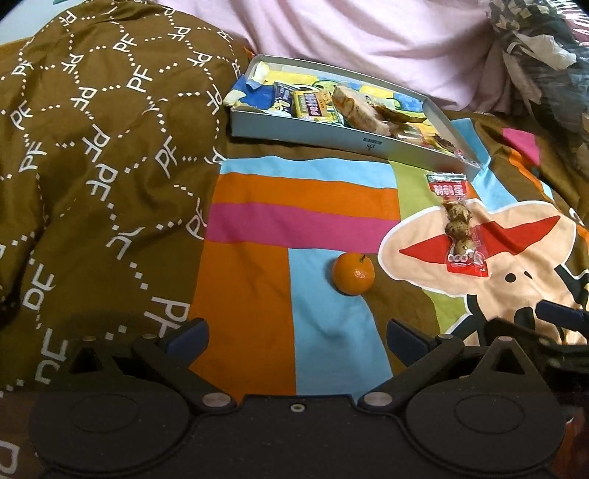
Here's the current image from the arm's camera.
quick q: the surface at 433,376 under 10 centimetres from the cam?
yes
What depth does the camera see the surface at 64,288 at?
around 12.1 centimetres
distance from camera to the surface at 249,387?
around 13.7 centimetres
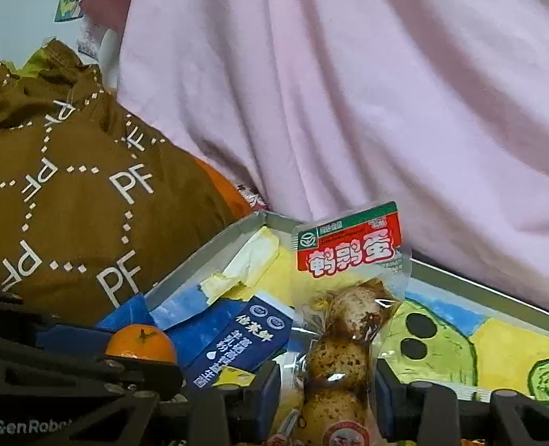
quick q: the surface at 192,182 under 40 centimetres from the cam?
yes
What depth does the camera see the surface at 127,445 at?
around 6.2 centimetres
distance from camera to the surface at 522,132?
around 24.7 centimetres
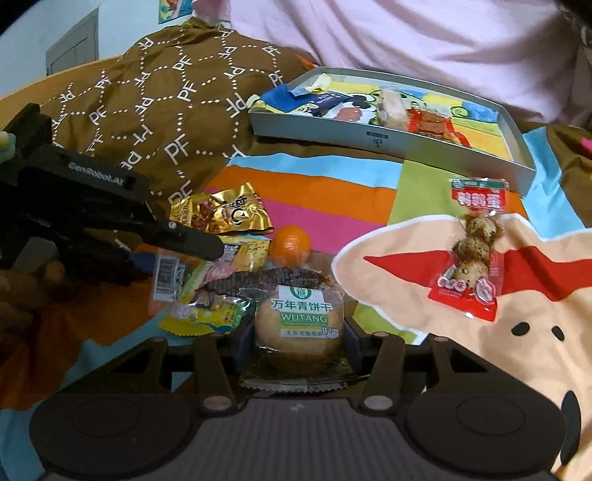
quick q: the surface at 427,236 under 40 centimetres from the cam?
yes
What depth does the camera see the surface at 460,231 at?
around 21.6 centimetres
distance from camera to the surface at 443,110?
around 32.2 centimetres
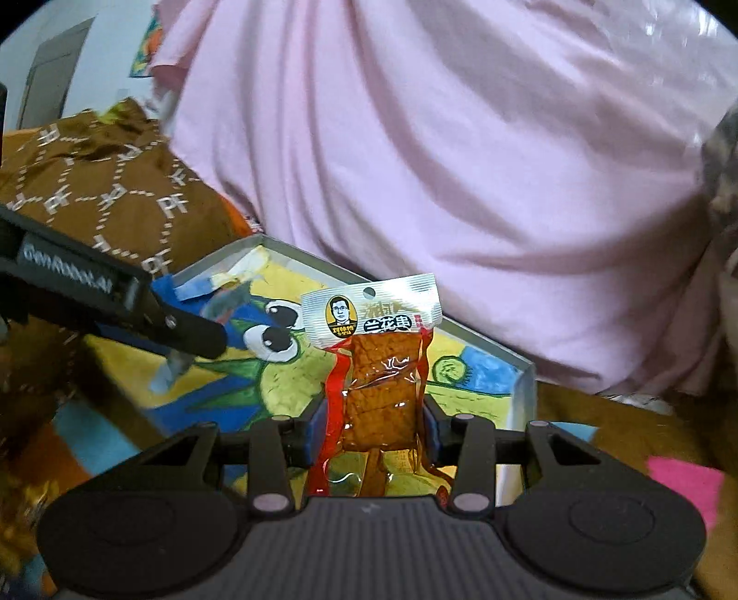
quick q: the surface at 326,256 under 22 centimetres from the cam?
no
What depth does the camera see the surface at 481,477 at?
around 6.3 centimetres
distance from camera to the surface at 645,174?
around 27.8 centimetres
